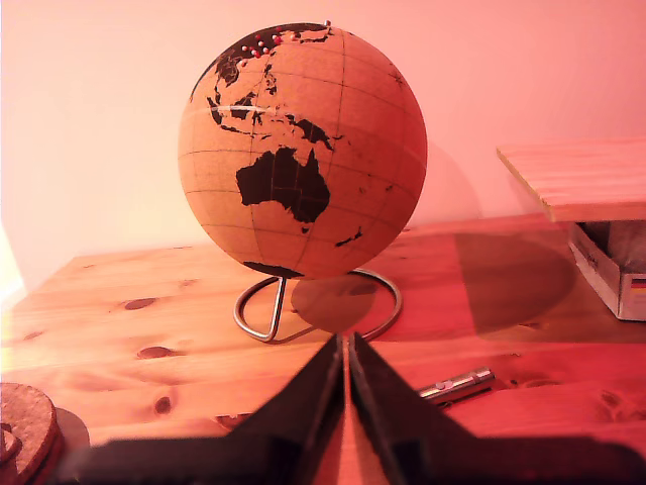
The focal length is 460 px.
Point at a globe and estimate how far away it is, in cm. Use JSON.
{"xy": [303, 153], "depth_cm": 36.8}
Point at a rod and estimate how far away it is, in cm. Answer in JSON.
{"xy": [458, 385], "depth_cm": 37.7}
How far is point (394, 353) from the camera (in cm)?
45.2
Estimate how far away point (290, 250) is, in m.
0.412
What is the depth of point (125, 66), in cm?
67.9
